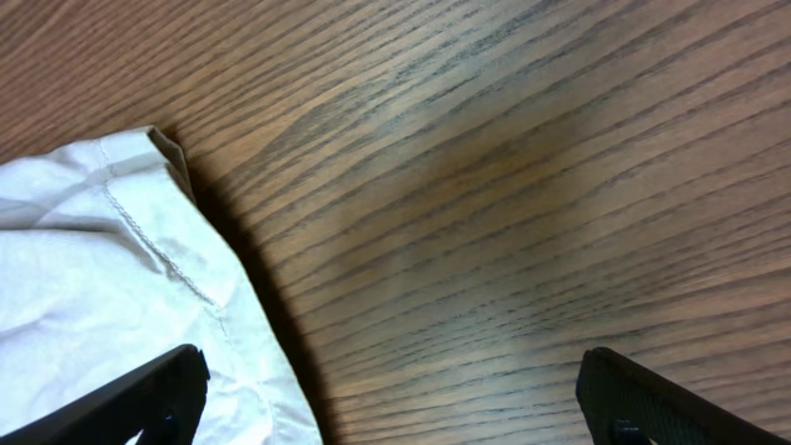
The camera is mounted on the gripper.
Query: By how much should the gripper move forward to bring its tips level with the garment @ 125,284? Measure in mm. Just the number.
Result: 90
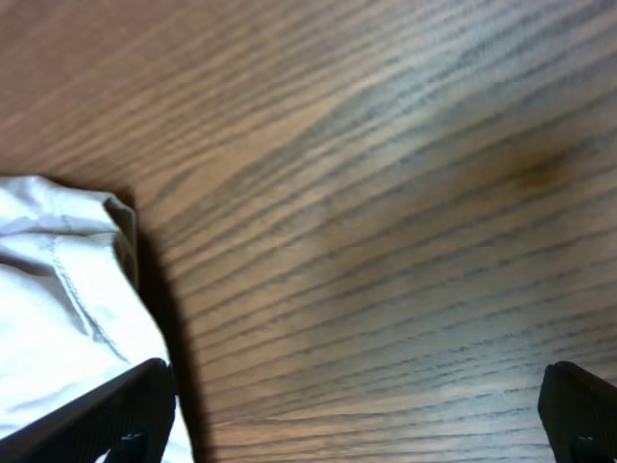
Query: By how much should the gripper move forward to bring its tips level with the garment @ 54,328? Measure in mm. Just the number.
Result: 95
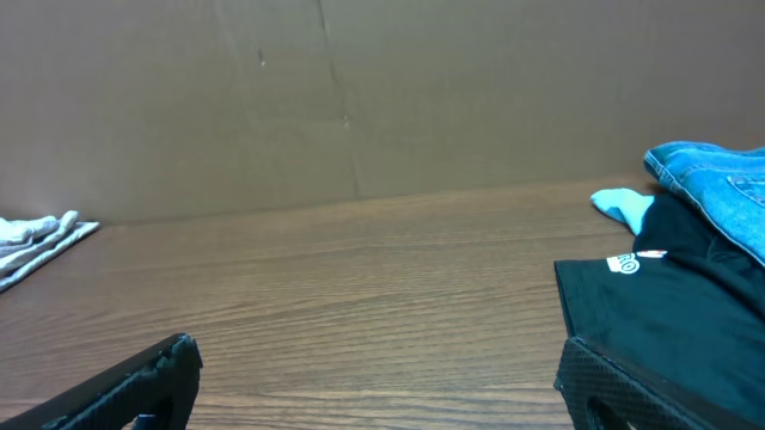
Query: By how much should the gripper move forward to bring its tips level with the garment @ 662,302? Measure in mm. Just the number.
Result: 192
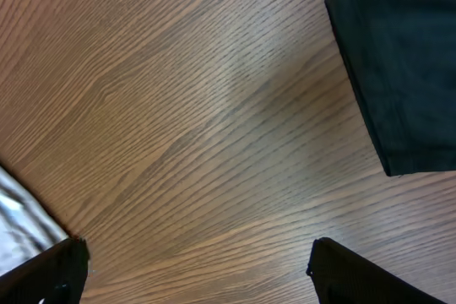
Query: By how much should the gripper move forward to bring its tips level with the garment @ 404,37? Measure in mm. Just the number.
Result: 148
